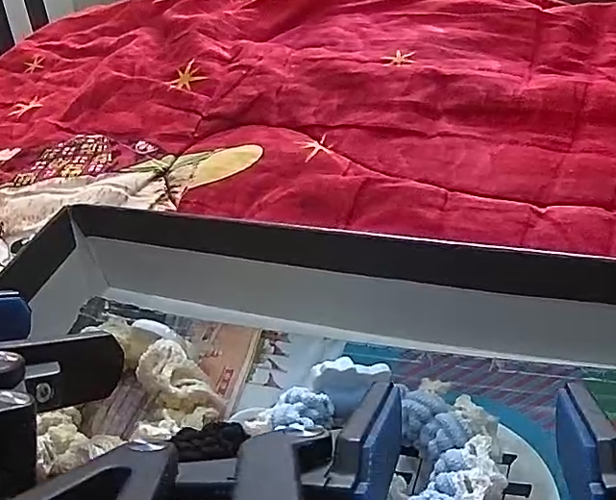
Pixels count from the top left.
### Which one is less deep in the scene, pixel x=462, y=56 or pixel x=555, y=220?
pixel x=555, y=220

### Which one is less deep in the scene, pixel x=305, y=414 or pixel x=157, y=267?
pixel x=305, y=414

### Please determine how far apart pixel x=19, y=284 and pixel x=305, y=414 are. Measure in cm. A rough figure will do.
approximately 13 cm

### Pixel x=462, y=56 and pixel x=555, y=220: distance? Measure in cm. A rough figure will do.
approximately 15 cm

